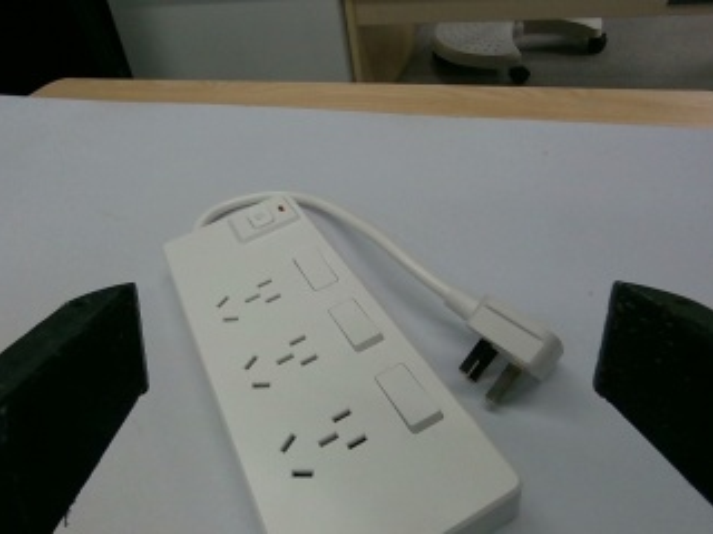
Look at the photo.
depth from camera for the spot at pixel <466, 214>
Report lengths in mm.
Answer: around 307 millimeters
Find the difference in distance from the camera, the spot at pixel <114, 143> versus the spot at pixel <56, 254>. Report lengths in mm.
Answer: around 114 millimeters
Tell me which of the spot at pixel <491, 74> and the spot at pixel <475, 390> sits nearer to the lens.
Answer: the spot at pixel <475, 390>
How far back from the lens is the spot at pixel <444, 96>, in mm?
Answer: around 465 millimeters
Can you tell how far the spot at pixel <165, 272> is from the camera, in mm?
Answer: around 303 millimeters
